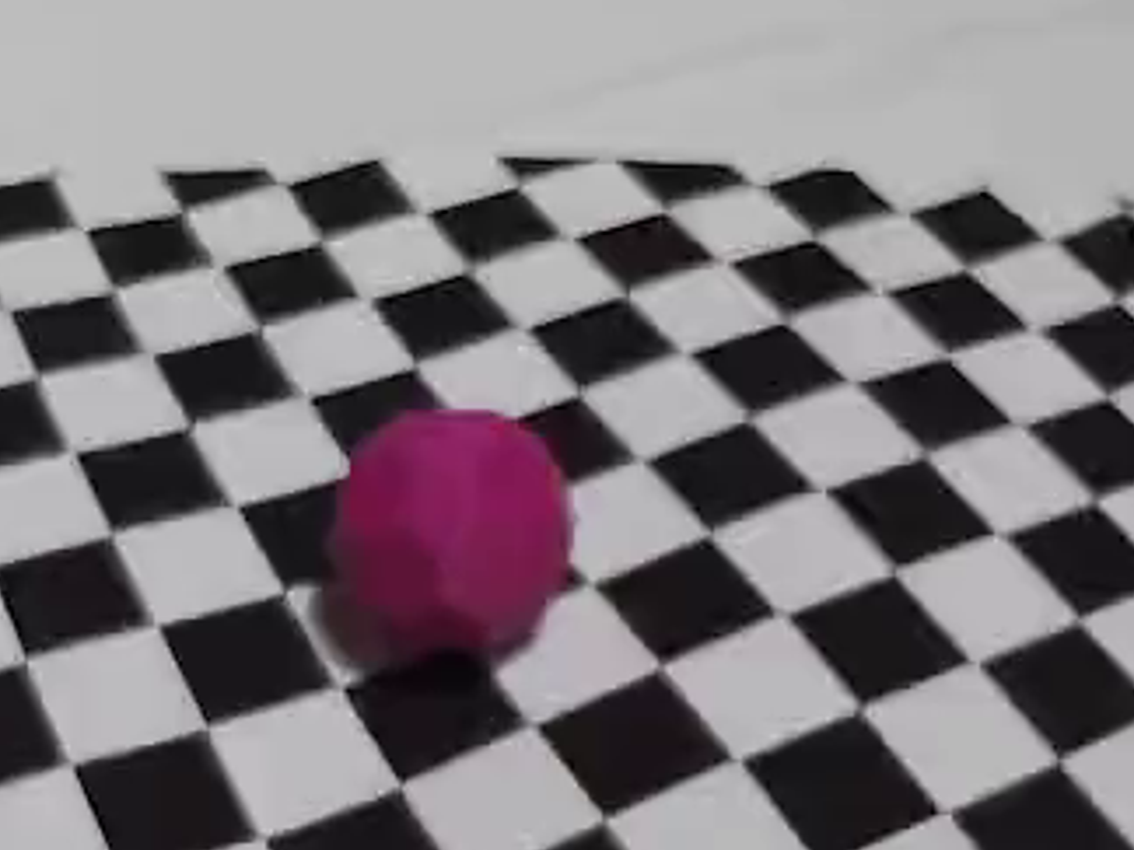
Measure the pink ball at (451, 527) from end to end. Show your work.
Real size ≈ 3.2 cm
Opposite edges: (451, 414), (451, 648)
Size in the image = 648 - 414 = 234 px
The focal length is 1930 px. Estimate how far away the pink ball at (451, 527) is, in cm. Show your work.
Depth = focal length * real size / size in the image = 1930 * 3.2 / 234 = 26.4 cm
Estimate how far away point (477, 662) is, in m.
0.27
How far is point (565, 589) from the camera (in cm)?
27.9
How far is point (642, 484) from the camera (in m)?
0.29
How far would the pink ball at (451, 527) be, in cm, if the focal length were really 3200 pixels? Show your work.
Depth = focal length * real size / size in the image = 3200 * 3.2 / 234 = 43.8 cm
